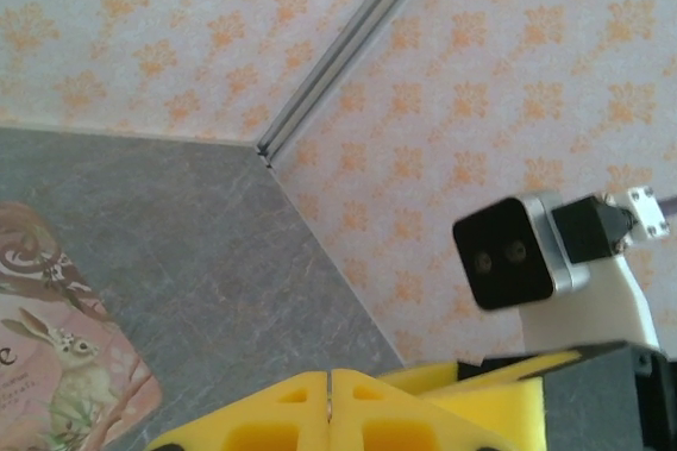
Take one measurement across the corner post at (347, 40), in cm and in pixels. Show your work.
Real span ~ 4.4 cm
Endpoints: (339, 34), (362, 51)
Apparent span = sqrt((362 - 339)**2 + (51 - 34)**2) = 29 px
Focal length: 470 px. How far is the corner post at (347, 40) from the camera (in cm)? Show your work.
Depth = focal length * real span / apparent span = 470 * 4.4 / 29 = 71.3 cm
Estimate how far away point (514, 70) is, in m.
0.602
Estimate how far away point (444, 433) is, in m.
0.067
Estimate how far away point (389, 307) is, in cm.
73.3
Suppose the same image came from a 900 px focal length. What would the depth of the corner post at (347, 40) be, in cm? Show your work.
Depth = focal length * real span / apparent span = 900 * 4.4 / 29 = 136.6 cm
